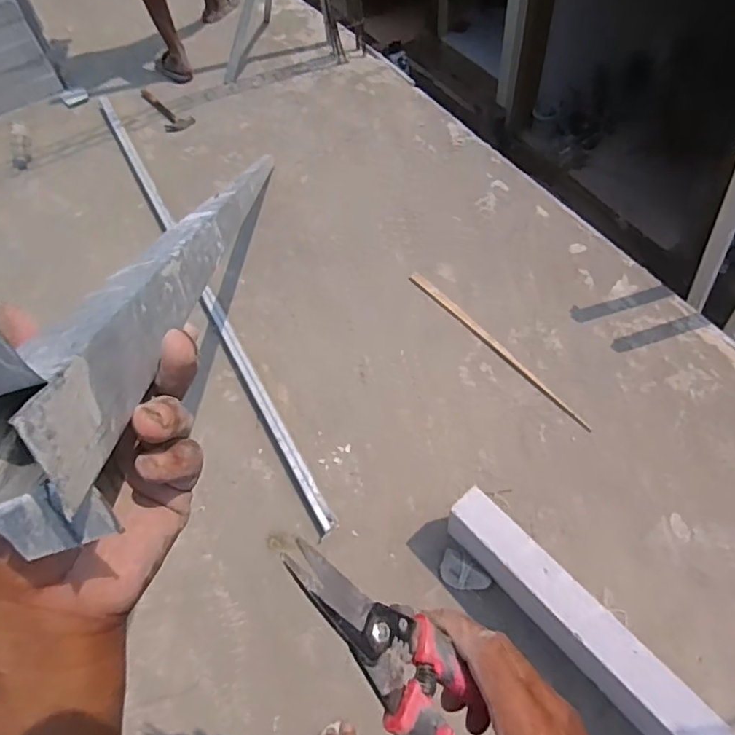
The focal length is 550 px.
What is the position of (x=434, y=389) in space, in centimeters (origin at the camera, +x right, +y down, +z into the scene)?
(18.2, 5.8, 150.6)

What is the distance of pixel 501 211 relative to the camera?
183.4 cm

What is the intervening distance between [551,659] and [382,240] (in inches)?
48.70

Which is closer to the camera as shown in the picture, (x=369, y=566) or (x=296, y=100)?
(x=369, y=566)

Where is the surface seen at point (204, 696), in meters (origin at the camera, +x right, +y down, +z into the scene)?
(-0.349, 0.701, 1.218)

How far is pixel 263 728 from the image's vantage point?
116.8 cm

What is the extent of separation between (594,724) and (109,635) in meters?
1.197

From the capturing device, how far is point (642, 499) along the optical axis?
131.5 cm

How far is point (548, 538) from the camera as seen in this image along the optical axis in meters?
1.281

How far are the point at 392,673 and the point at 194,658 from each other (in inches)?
45.44

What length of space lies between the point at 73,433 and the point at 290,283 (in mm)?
1575

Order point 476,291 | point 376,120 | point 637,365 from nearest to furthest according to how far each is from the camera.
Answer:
point 637,365 < point 476,291 < point 376,120

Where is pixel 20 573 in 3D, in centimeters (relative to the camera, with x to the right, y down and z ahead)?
(-12.9, 7.6, 21.0)

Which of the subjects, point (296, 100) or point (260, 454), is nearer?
point (260, 454)

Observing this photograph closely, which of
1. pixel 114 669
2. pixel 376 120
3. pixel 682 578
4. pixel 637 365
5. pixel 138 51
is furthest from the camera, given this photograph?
pixel 138 51

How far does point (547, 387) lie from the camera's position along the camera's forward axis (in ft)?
4.871

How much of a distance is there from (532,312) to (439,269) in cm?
31.0

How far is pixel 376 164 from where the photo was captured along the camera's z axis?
1.978 metres

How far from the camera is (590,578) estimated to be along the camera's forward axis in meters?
1.242

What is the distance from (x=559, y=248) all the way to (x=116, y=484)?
1.690 meters

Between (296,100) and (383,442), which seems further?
(296,100)

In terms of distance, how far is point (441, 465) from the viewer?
139.4 centimetres

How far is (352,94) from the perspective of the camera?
219.5 centimetres
